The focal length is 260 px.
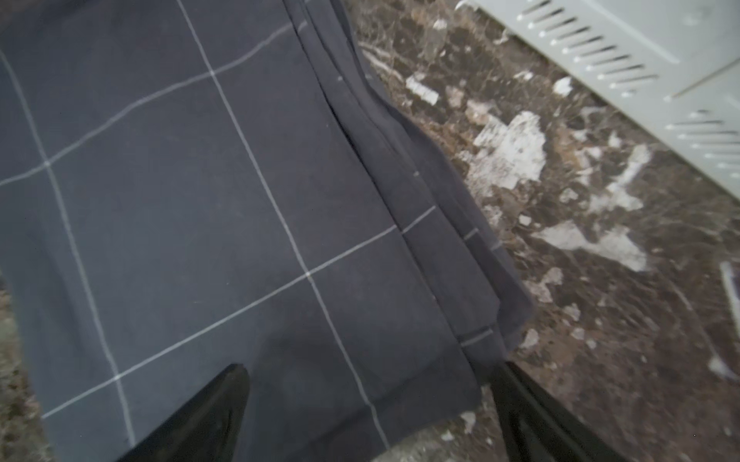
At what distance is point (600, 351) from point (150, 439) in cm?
16.2

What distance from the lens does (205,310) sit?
105mm

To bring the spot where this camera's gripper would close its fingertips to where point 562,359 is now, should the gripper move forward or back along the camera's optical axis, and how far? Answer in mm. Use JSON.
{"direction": "forward", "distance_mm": 18}

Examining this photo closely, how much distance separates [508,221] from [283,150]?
4.17 inches

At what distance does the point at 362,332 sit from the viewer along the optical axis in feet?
0.34

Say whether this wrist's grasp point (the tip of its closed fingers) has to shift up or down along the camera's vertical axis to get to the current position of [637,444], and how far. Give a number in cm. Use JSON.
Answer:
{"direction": "down", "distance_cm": 3.3}

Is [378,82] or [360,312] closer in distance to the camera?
[360,312]

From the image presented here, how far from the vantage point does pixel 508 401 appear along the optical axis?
86 mm

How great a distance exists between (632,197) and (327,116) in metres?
0.14

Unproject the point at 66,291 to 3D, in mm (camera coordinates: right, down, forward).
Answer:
(-122, 22, 105)

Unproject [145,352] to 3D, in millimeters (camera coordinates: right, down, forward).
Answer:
(-88, 45, 103)

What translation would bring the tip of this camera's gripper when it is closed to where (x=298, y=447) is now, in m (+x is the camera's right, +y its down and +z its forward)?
(-0.027, 0.027, 0.004)

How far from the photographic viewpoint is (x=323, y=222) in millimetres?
109

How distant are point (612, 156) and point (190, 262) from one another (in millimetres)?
195

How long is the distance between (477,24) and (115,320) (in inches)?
8.17

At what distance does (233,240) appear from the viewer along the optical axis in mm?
107

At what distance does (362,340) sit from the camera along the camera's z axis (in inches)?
4.01

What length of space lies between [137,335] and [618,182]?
0.22 metres

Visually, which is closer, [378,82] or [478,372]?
[478,372]

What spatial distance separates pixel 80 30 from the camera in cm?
11.8

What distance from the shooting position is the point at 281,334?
105mm

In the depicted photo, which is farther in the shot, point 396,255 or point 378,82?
point 378,82

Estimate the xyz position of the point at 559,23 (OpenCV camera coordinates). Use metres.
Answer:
(0.086, -0.087, 0.115)

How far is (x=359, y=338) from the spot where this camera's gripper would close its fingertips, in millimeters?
14

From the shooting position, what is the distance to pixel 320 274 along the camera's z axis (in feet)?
0.35
